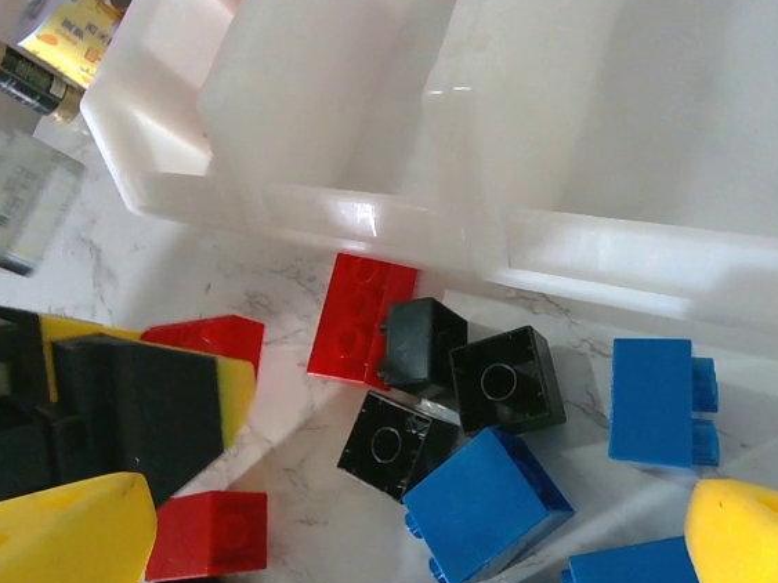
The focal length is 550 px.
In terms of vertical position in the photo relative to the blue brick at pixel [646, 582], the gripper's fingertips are further up.
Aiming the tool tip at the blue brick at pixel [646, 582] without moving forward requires 0.06 m to the right and 0.05 m down.
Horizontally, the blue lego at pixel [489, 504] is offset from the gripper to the right.
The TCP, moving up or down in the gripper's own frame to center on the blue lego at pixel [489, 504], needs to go 0.05 m down.
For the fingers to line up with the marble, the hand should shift 0.21 m to the left.
